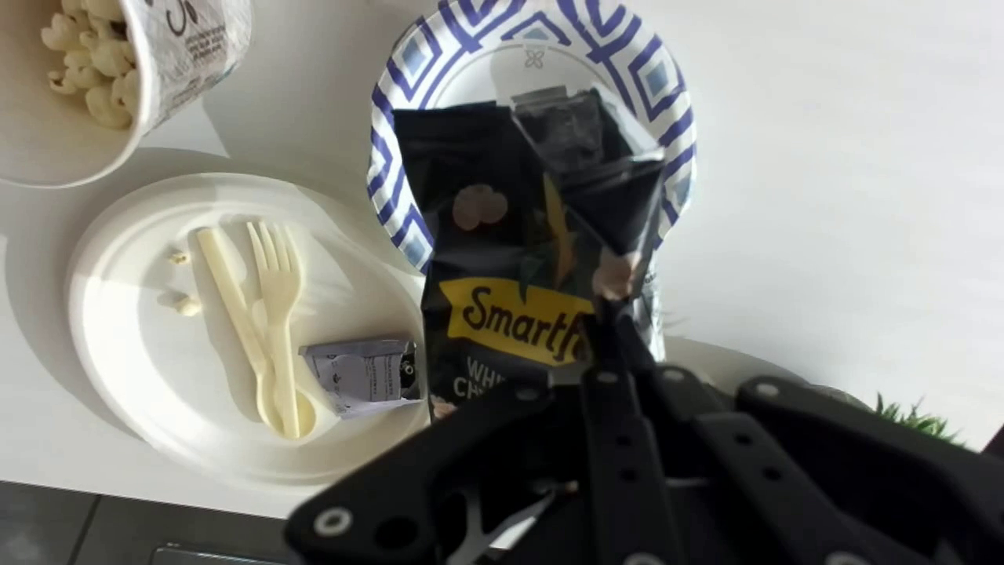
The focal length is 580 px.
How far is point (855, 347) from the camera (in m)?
0.344
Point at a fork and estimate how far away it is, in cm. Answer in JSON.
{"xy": [280, 271], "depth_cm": 32.0}
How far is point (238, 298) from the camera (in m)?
0.327
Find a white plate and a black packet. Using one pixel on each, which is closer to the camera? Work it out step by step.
White plate: pixel (165, 363), depth ≈ 36.2 cm
Black packet: pixel (511, 257), depth ≈ 15.9 cm
Compare the depths: 15.9 < 36.2
Closer to the camera: black packet
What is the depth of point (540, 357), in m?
0.162
